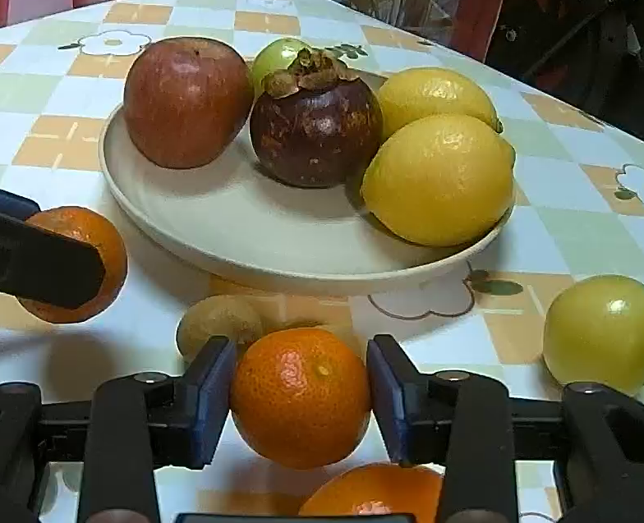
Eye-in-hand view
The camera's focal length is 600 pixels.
If I'm looking through this camera, how far away is the point at (x=17, y=150)? (Unit: millimeters)
Somewhere near 286 millimeters.
If I'm looking through this camera, how far away is the point at (x=433, y=294)? (Unit: millimeters)
Somewhere near 247 millimeters.
If I'm looking through this camera, how far away is the point at (x=464, y=208)? (Unit: millimeters)
Somewhere near 233 millimeters.
If I'm looking through this camera, how far away is the point at (x=613, y=94)? (Unit: millimeters)
Somewhere near 1037 millimeters.
